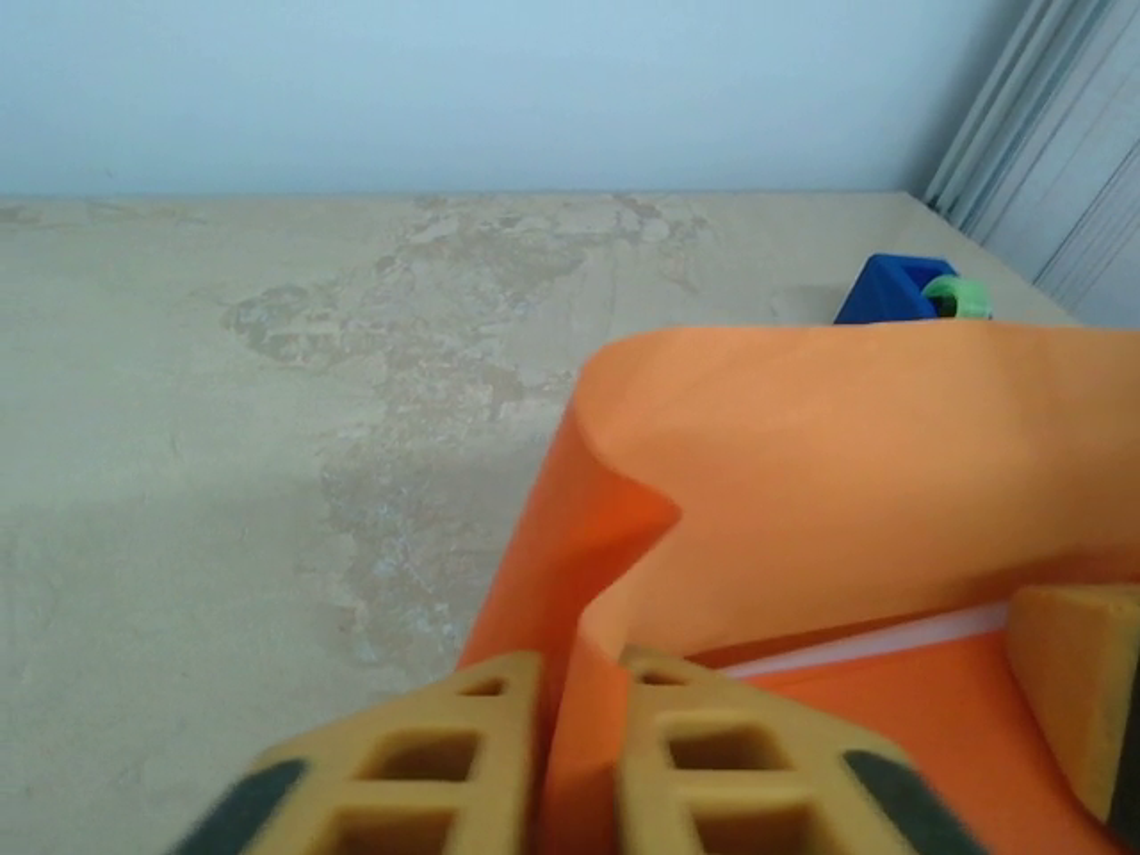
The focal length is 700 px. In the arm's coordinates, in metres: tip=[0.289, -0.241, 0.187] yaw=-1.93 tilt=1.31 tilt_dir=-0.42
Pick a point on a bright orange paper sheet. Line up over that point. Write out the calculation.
Bright orange paper sheet: at (750, 488)
Spot straight below the gripper: (568, 676)
Offset right in the picture ≈ 0.036 m
Offset up in the picture ≈ 0.043 m
Picture right, in the arm's axes = (cos(yaw), sin(yaw)) = (cos(-1.93), sin(-1.93)) = (-0.352, -0.936)
Picture up, in the arm's axes = (-sin(yaw), cos(yaw)) = (0.936, -0.352)
Move = offset right * picture right + offset up * picture up = 0.036 * (-0.352, -0.936) + 0.043 * (0.936, -0.352) = (0.028, -0.049) m
Goal = tip + move = (0.289, -0.241) + (0.028, -0.049) = (0.317, -0.290) m
Length of the move = sqrt(0.028^2 + (-0.049)^2) = 0.056 m
Already lined up (within 0.02 m)? 0.056 >= 0.02, so no
